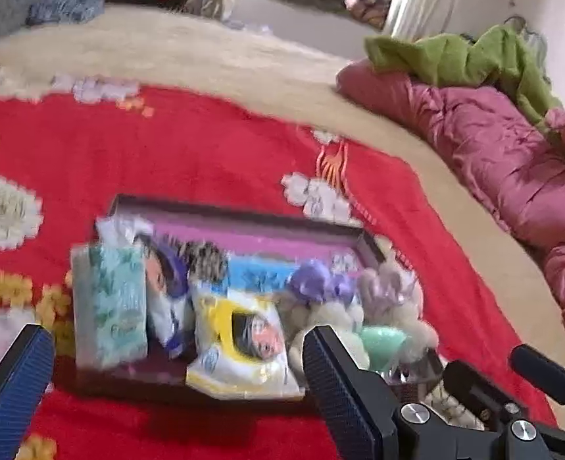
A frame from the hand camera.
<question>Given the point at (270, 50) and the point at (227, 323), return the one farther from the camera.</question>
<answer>Between the point at (227, 323) and the point at (270, 50), the one that lies farther from the camera is the point at (270, 50).</answer>
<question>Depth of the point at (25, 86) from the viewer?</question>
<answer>Looking through the camera, the point at (25, 86) is about 0.541 metres away.</answer>
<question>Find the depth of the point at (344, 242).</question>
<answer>The depth of the point at (344, 242) is 0.503 metres.</answer>
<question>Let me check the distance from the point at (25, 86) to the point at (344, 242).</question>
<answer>The real-world distance between the point at (25, 86) and the point at (344, 242) is approximately 0.553 metres.</answer>
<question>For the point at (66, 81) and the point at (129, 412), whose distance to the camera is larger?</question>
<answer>Out of the point at (66, 81) and the point at (129, 412), the one further from the camera is the point at (66, 81).</answer>
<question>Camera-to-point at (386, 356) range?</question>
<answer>The camera is separated from the point at (386, 356) by 0.305 metres.</answer>
